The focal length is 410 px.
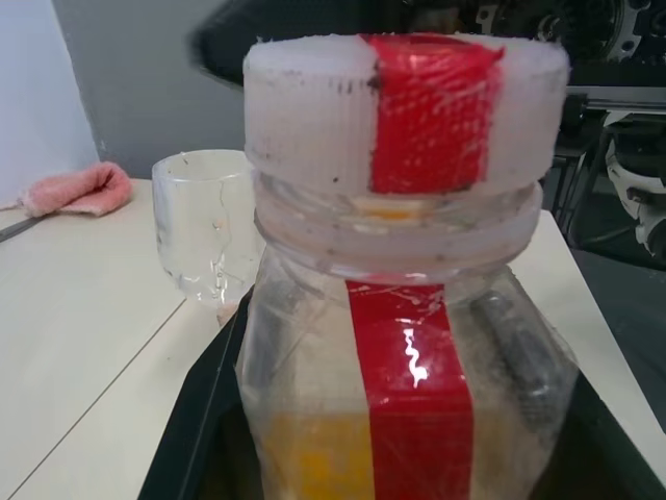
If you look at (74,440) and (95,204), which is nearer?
(74,440)

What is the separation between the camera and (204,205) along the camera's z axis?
0.223 meters

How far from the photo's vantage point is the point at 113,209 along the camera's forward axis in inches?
24.33

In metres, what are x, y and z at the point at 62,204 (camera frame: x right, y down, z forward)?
(-0.406, -0.069, 0.599)

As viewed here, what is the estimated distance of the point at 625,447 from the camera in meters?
0.060

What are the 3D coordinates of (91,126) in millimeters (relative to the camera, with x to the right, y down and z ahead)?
(-482, -242, 792)

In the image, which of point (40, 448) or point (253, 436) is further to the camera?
point (40, 448)

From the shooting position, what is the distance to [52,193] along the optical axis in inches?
23.40

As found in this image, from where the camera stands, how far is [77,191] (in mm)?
619

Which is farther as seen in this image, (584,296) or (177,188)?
(584,296)

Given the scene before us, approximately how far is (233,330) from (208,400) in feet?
0.043

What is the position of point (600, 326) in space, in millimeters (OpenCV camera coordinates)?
(233, 67, 370)

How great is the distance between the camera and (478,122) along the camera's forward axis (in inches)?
2.44

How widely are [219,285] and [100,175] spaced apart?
50.4 centimetres

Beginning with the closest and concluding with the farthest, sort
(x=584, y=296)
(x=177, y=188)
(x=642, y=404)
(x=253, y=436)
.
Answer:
1. (x=253, y=436)
2. (x=177, y=188)
3. (x=642, y=404)
4. (x=584, y=296)

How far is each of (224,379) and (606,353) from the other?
0.366 meters

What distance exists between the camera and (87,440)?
0.274 meters

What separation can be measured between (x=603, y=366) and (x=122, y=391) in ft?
1.218

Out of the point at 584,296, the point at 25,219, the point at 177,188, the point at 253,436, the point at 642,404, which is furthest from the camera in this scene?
the point at 25,219

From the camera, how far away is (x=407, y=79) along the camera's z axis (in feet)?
0.194

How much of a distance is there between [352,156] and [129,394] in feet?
1.038

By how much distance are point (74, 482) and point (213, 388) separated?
0.860 feet

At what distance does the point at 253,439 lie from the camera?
62 millimetres
